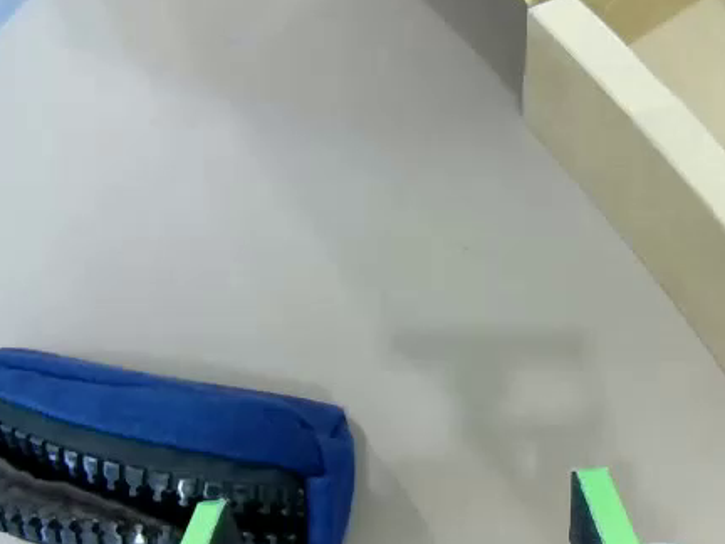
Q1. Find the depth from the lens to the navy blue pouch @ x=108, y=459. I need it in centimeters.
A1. 16.2cm

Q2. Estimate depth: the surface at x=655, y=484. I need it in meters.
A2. 0.217m

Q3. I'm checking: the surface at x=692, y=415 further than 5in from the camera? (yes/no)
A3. yes

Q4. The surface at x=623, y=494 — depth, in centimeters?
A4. 21.9cm

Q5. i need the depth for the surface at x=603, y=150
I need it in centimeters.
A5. 20.3cm

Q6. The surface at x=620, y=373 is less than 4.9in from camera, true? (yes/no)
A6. no

